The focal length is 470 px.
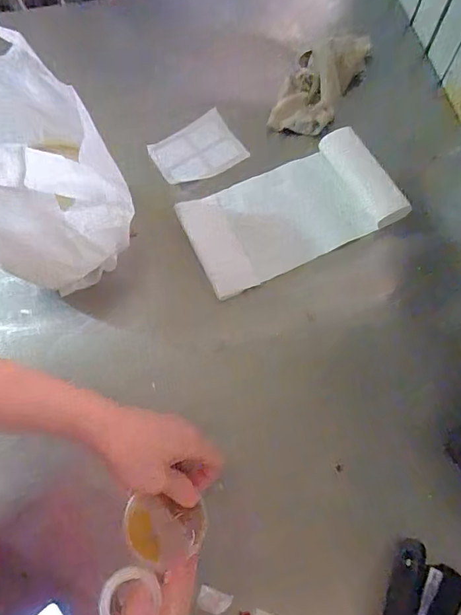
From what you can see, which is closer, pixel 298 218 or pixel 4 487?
pixel 4 487

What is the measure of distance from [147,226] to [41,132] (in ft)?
0.530

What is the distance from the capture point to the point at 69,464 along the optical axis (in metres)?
0.506

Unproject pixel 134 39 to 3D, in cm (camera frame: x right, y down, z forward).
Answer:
(-16.7, -46.4, 80.9)

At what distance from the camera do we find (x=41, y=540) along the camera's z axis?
479 mm

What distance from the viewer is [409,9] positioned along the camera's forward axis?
2.469 ft

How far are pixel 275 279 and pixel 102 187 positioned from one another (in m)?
0.234

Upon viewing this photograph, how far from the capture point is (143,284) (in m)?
0.590

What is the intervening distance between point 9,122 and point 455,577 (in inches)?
25.59

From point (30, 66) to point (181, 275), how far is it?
0.272m

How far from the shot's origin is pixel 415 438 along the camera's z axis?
547mm

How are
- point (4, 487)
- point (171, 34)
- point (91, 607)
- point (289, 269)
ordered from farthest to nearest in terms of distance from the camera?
point (171, 34) > point (289, 269) > point (4, 487) > point (91, 607)

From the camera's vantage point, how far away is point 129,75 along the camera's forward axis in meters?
0.859

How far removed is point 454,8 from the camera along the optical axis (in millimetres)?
670

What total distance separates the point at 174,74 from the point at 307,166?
379 mm

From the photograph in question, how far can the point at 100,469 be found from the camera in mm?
505

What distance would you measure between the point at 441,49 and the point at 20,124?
23.67 inches

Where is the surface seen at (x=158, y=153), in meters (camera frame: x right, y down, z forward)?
(-0.101, -0.215, 0.652)

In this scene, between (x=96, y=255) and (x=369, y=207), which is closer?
(x=96, y=255)

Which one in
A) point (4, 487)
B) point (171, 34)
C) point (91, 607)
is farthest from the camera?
point (171, 34)

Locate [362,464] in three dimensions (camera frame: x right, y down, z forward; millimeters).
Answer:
(157, 185, 557)

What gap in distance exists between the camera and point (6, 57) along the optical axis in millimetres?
452
